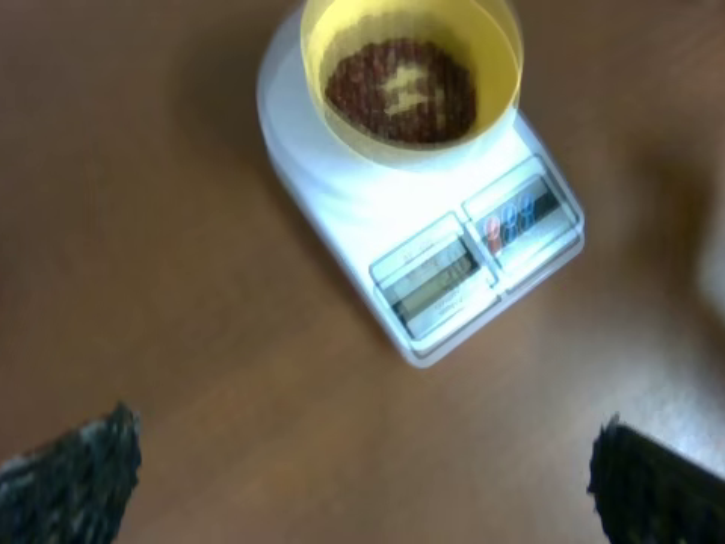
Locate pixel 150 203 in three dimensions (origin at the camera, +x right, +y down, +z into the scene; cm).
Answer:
(-13.4, -4.3, 31.2)

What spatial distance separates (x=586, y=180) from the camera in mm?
348

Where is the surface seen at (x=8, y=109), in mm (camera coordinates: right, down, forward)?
(-223, -102, 312)

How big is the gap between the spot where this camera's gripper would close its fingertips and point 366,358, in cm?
21.7

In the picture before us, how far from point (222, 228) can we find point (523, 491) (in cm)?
25.4

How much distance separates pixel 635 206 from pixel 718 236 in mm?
69

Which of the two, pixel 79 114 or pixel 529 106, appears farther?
pixel 529 106

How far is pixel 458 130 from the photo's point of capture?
0.938 feet

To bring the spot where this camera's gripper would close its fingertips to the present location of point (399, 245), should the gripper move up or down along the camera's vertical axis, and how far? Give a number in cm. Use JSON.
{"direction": "up", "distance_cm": 5.0}

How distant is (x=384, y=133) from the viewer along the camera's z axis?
28.1 centimetres

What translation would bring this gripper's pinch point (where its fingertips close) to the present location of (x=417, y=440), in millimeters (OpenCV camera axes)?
(33, 72, 211)

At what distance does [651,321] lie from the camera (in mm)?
336

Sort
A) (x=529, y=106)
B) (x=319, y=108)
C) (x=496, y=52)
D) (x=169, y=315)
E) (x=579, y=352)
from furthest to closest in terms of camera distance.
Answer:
(x=529, y=106)
(x=579, y=352)
(x=169, y=315)
(x=496, y=52)
(x=319, y=108)

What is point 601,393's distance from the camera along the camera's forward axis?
12.75 inches

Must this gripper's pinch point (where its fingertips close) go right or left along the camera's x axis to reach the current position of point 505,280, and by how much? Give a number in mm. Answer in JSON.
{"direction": "right", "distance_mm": 90}

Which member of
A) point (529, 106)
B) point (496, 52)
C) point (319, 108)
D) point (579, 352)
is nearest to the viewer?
point (319, 108)

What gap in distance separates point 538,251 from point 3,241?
0.332m

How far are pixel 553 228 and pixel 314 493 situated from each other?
0.225 m

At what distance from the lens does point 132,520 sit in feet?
0.923

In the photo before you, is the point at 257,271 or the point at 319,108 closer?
the point at 319,108

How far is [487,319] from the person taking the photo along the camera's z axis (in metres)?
0.322

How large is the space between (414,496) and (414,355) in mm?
86

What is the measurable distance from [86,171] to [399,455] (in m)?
0.264

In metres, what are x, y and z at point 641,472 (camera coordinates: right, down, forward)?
(0.048, 0.034, 0.082)

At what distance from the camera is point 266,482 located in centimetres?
29.3

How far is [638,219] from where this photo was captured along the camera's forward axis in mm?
348

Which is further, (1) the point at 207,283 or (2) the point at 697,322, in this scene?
(2) the point at 697,322
